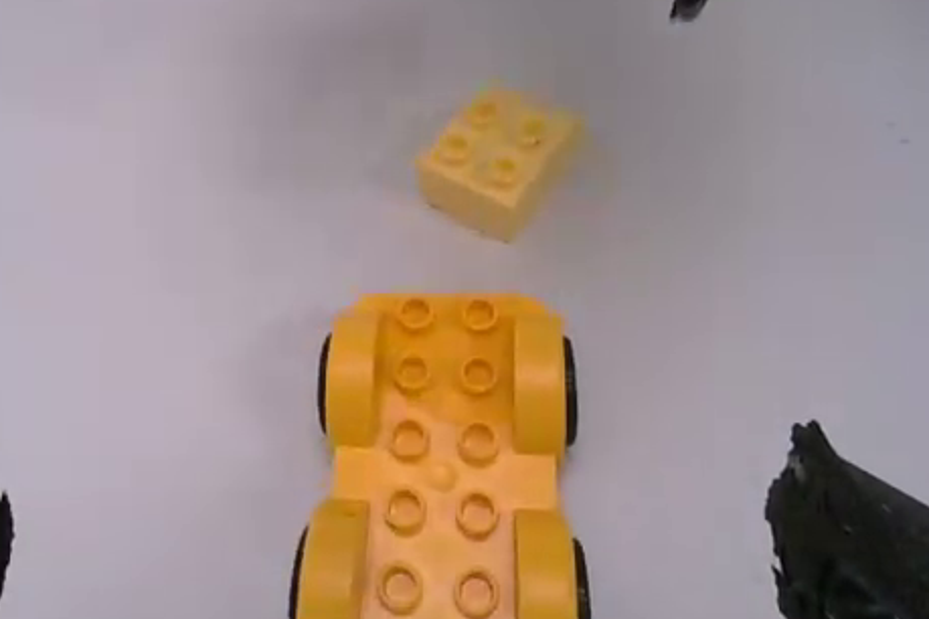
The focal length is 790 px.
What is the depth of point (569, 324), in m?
0.218
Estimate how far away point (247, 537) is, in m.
0.194
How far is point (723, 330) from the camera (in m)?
0.212
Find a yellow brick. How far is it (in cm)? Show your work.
Pixel: (498, 162)
Edges: (453, 217), (533, 101)
Size in pixels = √((533 − 453)² + (217 − 101)²) = 141 px
Physical size ≈ 4.3 cm
Distance from the camera = focal length × physical size / size in pixels = 790 × 4.3 / 141 = 24.1 cm
